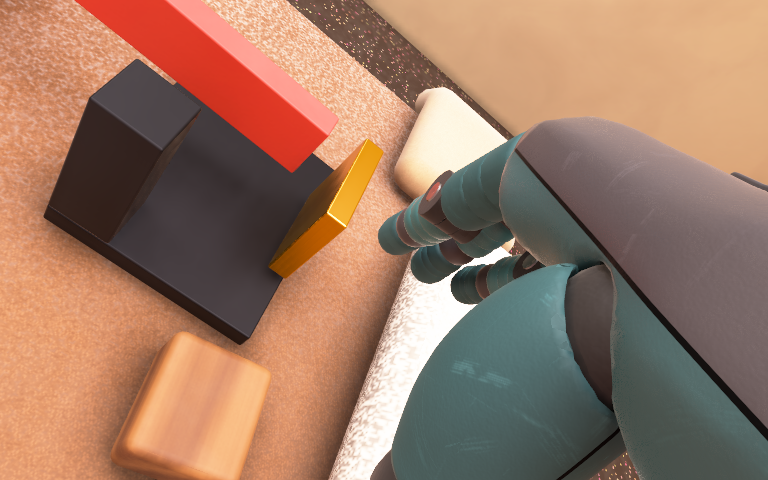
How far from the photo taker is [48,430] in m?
0.39

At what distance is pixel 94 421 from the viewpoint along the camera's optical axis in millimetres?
403

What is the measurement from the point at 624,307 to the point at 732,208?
0.058 feet

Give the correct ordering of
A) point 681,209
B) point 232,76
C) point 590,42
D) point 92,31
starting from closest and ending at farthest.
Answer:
1. point 681,209
2. point 232,76
3. point 92,31
4. point 590,42

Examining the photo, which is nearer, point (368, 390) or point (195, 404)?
point (195, 404)

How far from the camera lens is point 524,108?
8.091 ft

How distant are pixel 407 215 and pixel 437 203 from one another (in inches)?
0.84

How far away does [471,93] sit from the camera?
2.49m

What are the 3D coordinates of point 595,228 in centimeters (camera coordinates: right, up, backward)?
(3.1, 0.2, -8.7)

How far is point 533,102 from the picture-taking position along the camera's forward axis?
95.88 inches

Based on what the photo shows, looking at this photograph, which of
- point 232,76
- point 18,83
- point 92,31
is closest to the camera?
point 232,76

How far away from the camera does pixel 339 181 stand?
47.6cm

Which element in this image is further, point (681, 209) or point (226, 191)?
point (226, 191)

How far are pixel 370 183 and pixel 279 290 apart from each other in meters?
0.19

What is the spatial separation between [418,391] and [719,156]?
2656 millimetres

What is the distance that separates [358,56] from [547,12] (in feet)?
2.35

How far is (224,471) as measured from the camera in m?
0.39

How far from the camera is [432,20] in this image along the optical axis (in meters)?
2.32

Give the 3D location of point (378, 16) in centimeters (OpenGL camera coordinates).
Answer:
(-2.2, 89.6, -236.2)

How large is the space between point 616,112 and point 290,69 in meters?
2.00

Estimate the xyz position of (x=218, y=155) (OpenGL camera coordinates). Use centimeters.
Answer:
(-15.2, 7.8, -54.1)

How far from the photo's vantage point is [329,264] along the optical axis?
58.8 centimetres

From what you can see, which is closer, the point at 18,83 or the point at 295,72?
the point at 18,83
